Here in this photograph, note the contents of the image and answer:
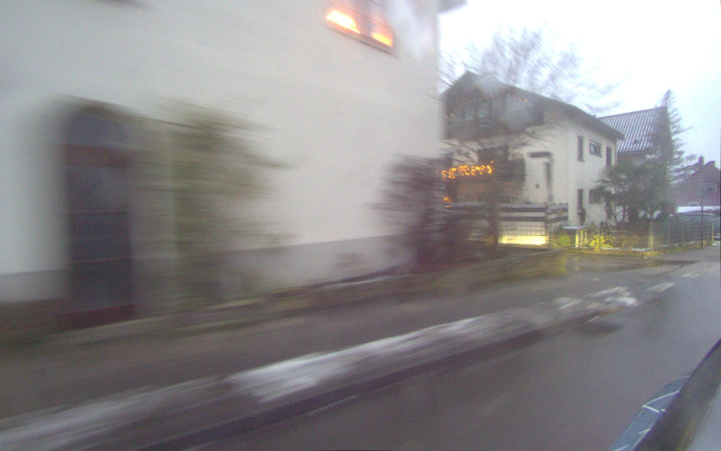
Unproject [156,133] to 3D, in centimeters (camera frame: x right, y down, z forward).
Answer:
(-249, -106, 466)

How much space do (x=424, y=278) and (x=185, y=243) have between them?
4265 mm

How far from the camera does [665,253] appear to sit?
15130 mm

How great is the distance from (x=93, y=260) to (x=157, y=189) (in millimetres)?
1053

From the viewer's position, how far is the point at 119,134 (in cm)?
458

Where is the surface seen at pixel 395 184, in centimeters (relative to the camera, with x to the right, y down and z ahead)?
(85, -74, 791)

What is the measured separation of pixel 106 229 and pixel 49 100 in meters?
1.46

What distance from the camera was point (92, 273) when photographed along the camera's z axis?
4402 mm

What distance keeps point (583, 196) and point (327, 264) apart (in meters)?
19.6

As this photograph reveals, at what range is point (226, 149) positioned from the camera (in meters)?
5.31

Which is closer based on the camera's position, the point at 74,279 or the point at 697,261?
the point at 74,279

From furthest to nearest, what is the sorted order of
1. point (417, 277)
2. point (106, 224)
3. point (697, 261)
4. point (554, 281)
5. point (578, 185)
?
point (578, 185)
point (697, 261)
point (554, 281)
point (417, 277)
point (106, 224)

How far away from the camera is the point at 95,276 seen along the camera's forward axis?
4.43 metres

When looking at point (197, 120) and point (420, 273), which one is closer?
point (197, 120)

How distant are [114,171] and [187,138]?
37.5 inches

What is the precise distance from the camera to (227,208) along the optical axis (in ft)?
17.6

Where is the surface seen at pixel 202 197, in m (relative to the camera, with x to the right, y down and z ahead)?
(-2.05, -0.30, 4.97)

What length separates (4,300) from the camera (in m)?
3.84

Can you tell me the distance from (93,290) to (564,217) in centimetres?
1682

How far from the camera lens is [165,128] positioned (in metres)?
4.73

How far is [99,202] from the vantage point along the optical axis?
4472 millimetres

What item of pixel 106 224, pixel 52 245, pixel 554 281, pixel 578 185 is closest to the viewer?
pixel 52 245

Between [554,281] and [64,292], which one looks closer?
[64,292]
